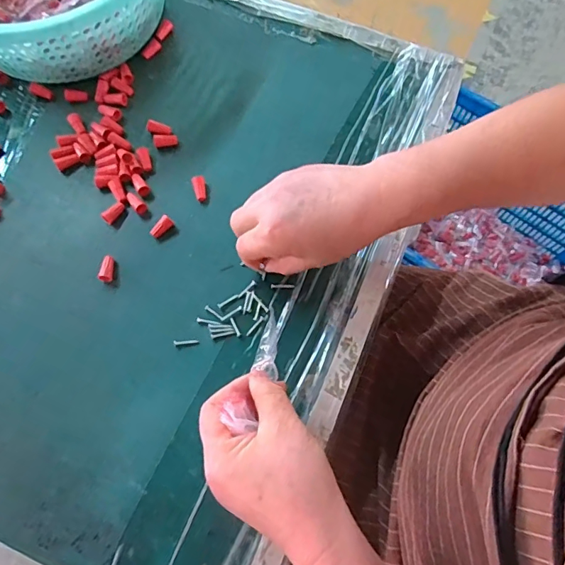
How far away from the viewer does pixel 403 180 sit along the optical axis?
326 millimetres

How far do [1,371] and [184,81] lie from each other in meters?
0.34

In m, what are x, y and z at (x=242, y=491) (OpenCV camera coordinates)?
(-0.024, 0.125, 0.276)

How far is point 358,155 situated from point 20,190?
33.5 cm

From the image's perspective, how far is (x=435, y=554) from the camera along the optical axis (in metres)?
0.30

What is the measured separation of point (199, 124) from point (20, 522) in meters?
0.39

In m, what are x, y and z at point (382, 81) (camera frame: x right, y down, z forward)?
(0.106, -0.215, 0.493)

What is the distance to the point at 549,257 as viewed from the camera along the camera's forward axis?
119.7 centimetres

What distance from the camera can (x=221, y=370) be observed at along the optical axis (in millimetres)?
389

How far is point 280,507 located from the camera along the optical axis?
0.27 metres

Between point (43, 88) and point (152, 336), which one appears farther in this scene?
point (43, 88)

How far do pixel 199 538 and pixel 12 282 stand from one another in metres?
0.27

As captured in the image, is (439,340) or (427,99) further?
(427,99)

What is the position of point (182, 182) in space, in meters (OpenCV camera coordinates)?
(-0.098, -0.098, 0.453)

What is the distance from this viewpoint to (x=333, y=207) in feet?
1.10

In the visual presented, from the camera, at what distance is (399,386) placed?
42.5 cm

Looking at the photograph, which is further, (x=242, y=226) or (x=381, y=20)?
(x=381, y=20)

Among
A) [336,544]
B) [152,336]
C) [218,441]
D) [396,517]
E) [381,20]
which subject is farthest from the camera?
[381,20]

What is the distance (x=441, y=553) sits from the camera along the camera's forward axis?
0.963ft

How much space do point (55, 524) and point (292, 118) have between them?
419mm

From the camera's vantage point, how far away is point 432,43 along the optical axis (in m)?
1.58

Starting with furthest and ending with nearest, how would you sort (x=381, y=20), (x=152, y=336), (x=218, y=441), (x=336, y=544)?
(x=381, y=20) > (x=152, y=336) > (x=218, y=441) > (x=336, y=544)

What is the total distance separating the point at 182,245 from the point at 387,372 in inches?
8.80
